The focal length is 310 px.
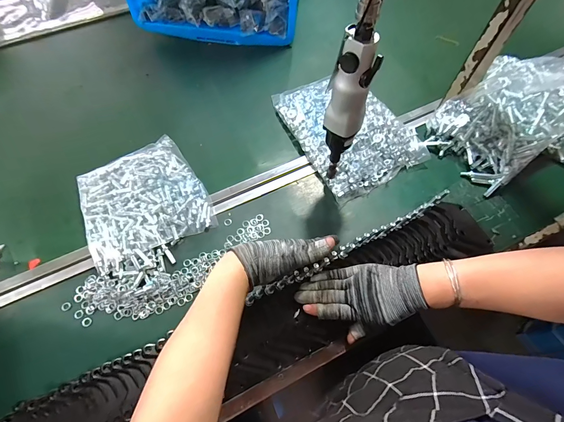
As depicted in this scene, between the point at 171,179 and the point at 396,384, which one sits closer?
the point at 396,384

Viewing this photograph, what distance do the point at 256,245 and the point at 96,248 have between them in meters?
0.286

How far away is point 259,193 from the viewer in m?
0.552

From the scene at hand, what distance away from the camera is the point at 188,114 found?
64.8 centimetres

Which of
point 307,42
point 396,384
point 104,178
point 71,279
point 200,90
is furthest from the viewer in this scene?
point 307,42

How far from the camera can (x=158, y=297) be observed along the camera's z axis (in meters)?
0.468

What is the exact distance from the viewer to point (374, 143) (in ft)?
1.848

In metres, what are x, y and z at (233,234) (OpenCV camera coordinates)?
(-0.082, 0.040, 0.518)

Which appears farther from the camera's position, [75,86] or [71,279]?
[75,86]

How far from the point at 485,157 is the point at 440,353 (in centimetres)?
42.6

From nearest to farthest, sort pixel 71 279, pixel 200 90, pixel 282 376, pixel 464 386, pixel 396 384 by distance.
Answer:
pixel 464 386 < pixel 396 384 < pixel 282 376 < pixel 71 279 < pixel 200 90

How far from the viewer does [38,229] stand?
0.526 m

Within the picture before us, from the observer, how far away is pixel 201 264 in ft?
1.615

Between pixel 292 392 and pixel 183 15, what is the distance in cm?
93.7

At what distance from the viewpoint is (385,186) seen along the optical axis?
0.561m

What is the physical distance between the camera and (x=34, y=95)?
66.0cm

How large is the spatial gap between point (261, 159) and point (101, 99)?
39.4cm

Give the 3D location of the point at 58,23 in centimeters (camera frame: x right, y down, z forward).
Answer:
(-57.6, -48.3, 78.7)

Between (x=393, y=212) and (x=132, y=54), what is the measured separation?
2.256 ft

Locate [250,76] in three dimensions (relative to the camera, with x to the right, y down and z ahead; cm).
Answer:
(-7.2, -30.4, 69.1)

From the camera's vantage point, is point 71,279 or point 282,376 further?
point 71,279

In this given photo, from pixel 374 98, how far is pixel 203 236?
1.392ft

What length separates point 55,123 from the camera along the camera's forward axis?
2.079ft
